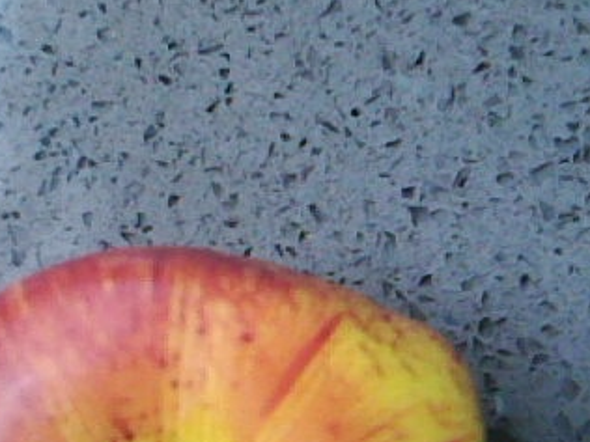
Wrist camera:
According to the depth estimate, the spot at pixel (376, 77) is 160 millimeters from the camera.
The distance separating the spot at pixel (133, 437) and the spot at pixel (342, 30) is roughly 94 millimeters.
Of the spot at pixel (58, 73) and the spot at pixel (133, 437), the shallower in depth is the spot at pixel (133, 437).
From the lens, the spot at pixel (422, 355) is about 92 millimeters away.
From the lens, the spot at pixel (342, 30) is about 161 millimeters away.
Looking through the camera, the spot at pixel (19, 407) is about 86 millimeters away.
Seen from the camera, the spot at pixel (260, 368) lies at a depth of 89 millimeters.
